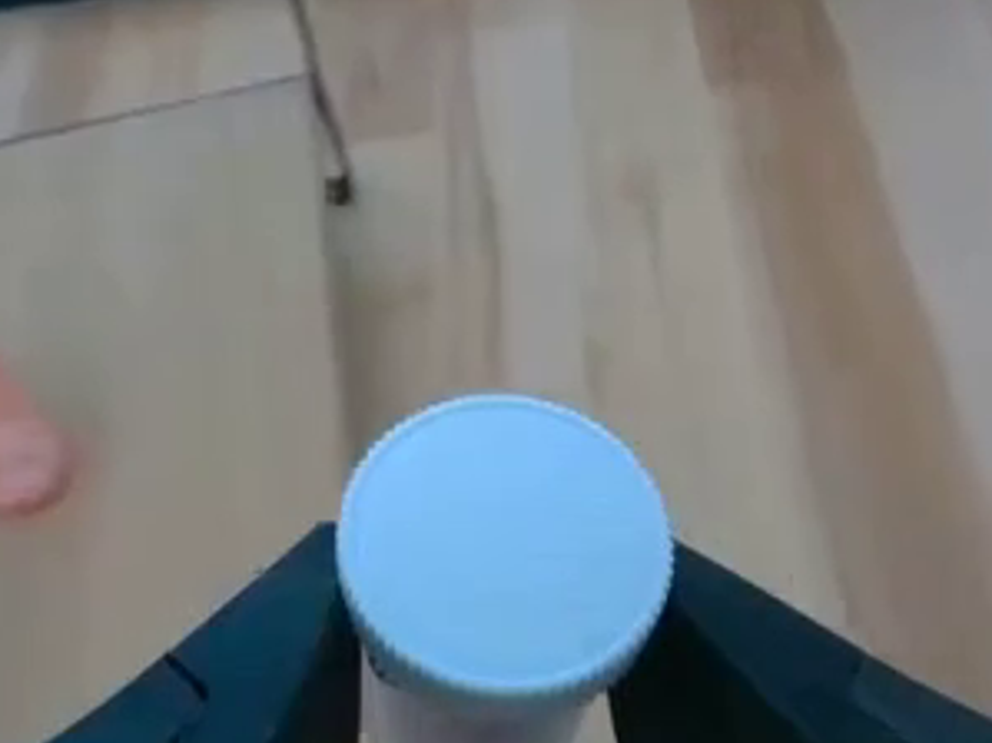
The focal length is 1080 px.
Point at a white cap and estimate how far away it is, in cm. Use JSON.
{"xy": [502, 568], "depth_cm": 8.4}
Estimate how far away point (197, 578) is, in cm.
22.3
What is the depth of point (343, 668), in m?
0.09
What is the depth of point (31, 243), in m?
0.29
